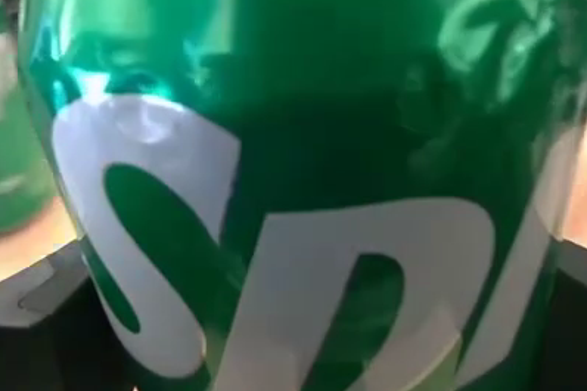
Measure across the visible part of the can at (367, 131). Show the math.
Physical span: about 6.8 cm
Edges: (37, 131), (583, 131)
Apparent span = 583 - 37 = 546 px
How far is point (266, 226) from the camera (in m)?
0.052
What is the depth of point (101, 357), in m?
0.071
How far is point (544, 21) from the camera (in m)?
0.051
